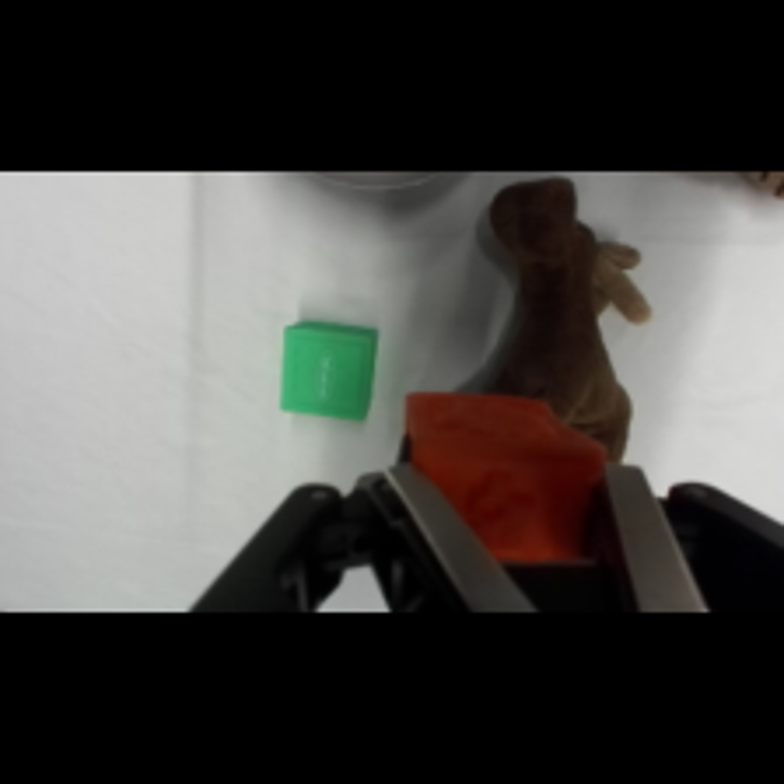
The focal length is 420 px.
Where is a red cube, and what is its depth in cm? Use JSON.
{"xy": [505, 474], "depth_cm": 11.2}
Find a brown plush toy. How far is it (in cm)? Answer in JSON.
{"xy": [565, 299], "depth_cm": 24.9}
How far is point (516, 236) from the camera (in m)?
0.238
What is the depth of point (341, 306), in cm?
30.3
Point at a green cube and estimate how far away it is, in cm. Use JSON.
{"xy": [330, 369], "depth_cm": 26.1}
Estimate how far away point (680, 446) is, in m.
0.319
